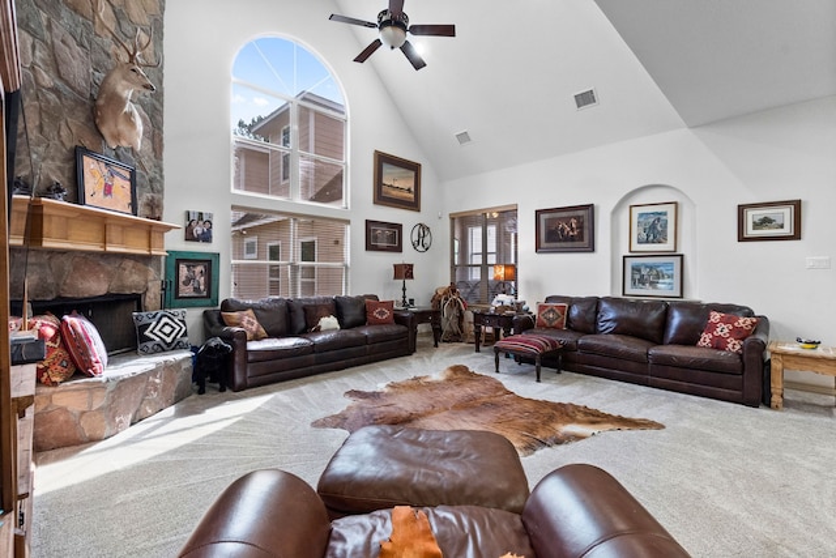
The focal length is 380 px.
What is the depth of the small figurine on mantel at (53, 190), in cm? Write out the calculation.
Edge pixels: (39, 194), (67, 194)
True span ≈ 22.1 cm
Span in pixels = 67 − 39 = 28 px
Distance from the camera = focal length × true span ÷ span in pixels = 380 × 22.1 ÷ 28 = 299.9 cm
